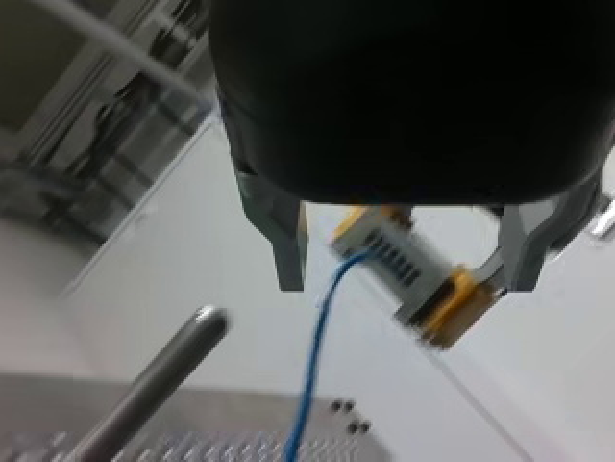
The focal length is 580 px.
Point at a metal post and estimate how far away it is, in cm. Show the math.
Pixel: (202, 332)
Opposite edges: (139, 377), (164, 401)
Size in the image = sqrt((164 - 139)**2 + (401 - 377)**2) = 35 px
Actual size ~ 1.1 cm
Distance from the camera = focal length * actual size / size in the image = 580 * 1.1 / 35 = 18.2 cm
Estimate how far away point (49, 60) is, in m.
2.293
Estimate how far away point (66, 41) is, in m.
2.289
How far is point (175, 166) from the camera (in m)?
1.574
